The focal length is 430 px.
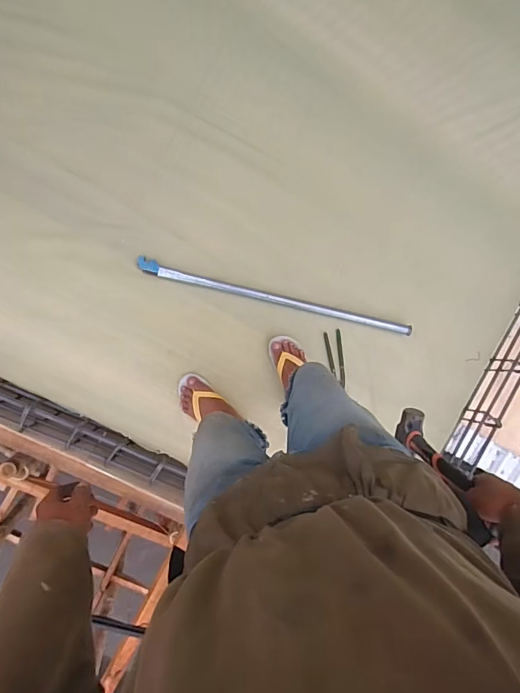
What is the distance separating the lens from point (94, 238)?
4.340 feet

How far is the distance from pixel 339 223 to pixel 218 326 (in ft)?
2.023

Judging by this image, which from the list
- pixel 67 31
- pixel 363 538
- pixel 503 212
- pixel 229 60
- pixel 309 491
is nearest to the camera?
pixel 363 538

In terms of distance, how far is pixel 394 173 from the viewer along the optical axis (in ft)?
4.854

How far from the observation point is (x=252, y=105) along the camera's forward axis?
138.6cm

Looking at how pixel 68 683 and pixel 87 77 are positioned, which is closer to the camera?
pixel 68 683

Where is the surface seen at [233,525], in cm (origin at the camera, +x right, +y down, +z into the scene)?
(-2.9, 19.3, 45.9)

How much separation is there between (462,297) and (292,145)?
0.805 metres

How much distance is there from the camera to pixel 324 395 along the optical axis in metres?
0.718

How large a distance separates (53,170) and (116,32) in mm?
433

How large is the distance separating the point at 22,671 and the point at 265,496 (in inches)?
10.12

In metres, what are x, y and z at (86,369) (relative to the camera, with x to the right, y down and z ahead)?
(-0.559, 0.075, 1.371)

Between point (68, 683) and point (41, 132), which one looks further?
point (41, 132)

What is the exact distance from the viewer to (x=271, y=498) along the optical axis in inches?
18.34

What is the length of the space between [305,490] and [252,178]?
124.7cm

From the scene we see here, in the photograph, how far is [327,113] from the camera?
141.3cm

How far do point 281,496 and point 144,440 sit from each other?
97.6cm

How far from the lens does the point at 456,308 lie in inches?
60.85

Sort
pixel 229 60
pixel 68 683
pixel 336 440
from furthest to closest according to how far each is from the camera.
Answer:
pixel 229 60
pixel 336 440
pixel 68 683

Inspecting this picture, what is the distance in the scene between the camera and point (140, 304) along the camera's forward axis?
1339 mm

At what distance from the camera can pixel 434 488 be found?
0.471 meters

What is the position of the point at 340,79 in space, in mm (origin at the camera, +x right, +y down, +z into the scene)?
(259, -859, 1367)

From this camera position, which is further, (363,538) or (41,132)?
(41,132)
